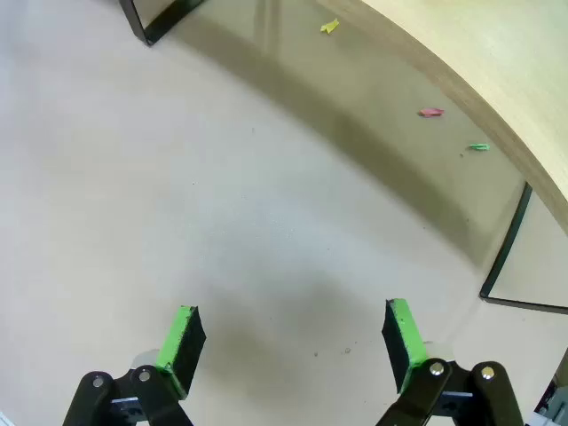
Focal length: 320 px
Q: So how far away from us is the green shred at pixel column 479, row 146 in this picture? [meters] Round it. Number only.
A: 0.28
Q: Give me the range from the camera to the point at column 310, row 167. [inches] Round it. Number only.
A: 10
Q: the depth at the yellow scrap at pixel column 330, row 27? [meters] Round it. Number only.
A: 0.27
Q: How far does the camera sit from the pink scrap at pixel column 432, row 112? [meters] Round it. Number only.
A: 0.28
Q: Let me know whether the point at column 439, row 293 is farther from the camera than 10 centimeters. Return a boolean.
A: true
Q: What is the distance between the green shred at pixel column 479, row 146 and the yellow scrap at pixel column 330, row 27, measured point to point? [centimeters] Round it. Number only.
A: 19
